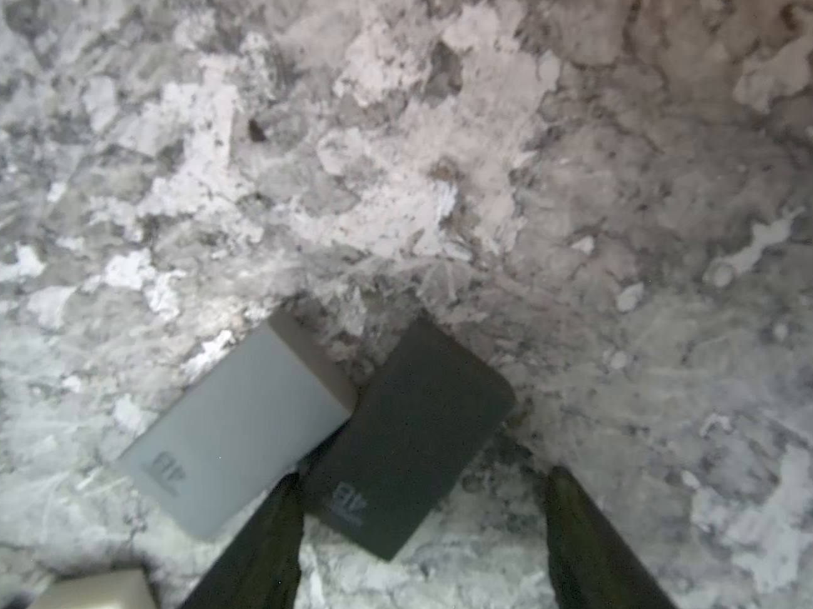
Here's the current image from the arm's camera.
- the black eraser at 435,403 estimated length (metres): 0.046
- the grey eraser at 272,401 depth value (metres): 0.085
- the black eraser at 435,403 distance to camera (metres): 0.084
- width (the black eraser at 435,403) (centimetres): 2.5
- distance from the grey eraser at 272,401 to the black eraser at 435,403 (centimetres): 3.3
